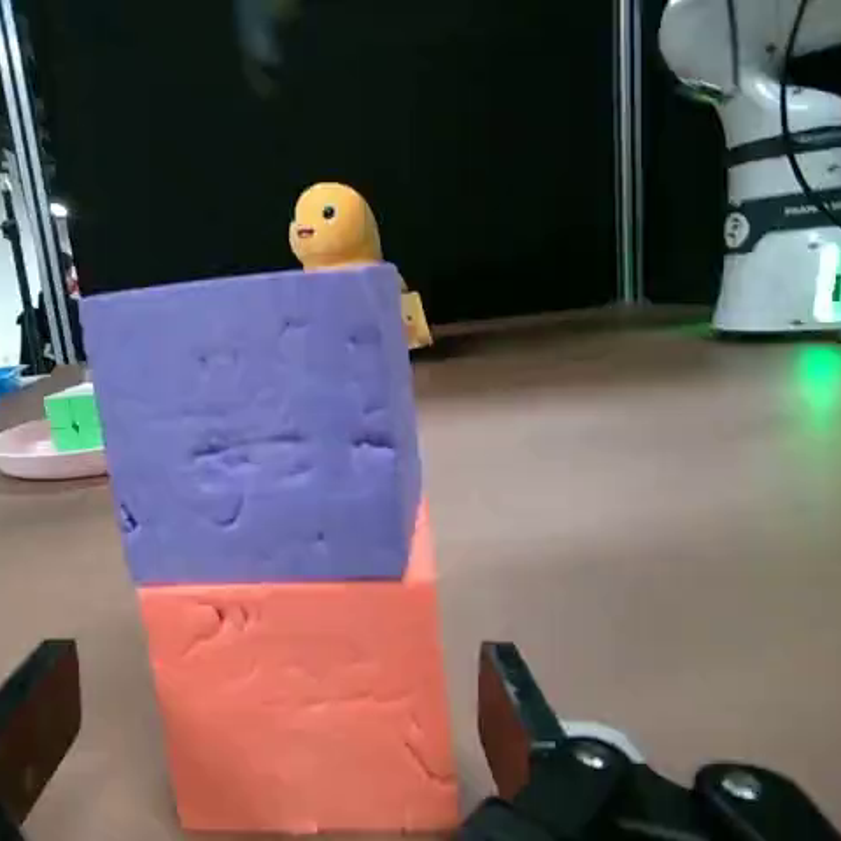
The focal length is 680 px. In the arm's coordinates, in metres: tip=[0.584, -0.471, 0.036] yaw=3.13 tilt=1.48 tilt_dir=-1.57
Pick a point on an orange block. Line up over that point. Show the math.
Orange block: at (291, 726)
Where the gripper would land: (307, 793)
Gap right in the image ≈ 0.001 m
Gap up in the image ≈ -0.014 m, ignoring height (the point only appears above the landing spot because of the viewpoint)
Image right, in the arm's axes = (cos(yaw), sin(yaw)) = (cos(3.13), sin(3.13)) = (-1.000, 0.012)
Image up, in the arm's axes = (-sin(yaw), cos(yaw)) = (-0.012, -1.000)
Move = gap right × image right + gap up × image up = 0.001 × (-1.000, 0.012) + (-0.014) × (-0.012, -1.000) = (-0.001, 0.014) m
Target = tip + move = (0.584, -0.471) + (-0.001, 0.014) = (0.583, -0.457) m
Length of the move = √((-0.001)² + 0.014²) = 0.014 m
Already lined up (within 0.02 m)? 0.014 < 0.02, so yes
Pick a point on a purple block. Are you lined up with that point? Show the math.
Purple block: at (256, 430)
Where the gripper would land: (307, 793)
Gap right in the image ≈ 0.003 m
Gap up in the image ≈ -0.014 m, ignoring height (the point only appears above the landing spot because of the viewpoint)
Image right, in the arm's axes = (cos(yaw), sin(yaw)) = (cos(3.13), sin(3.13)) = (-1.000, 0.012)
Image up, in the arm's axes = (-sin(yaw), cos(yaw)) = (-0.012, -1.000)
Move = gap right × image right + gap up × image up = 0.003 × (-1.000, 0.012) + (-0.014) × (-0.012, -1.000) = (-0.003, 0.014) m
Target = tip + move = (0.584, -0.471) + (-0.003, 0.014) = (0.581, -0.457) m
Length of the move = √((-0.003)² + 0.014²) = 0.014 m
Lined up (within 0.02 m)? 0.014 < 0.02, so yes
